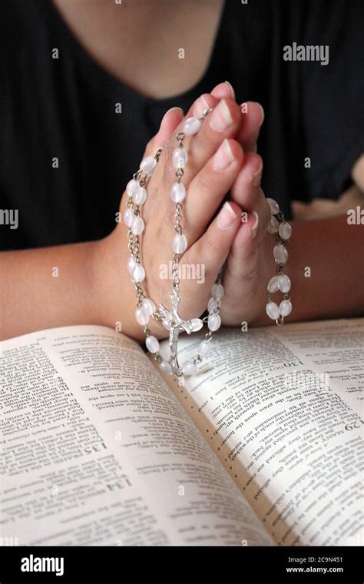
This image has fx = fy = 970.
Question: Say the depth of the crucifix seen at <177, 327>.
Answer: 510 mm.

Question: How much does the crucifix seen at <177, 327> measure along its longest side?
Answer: 43 mm.

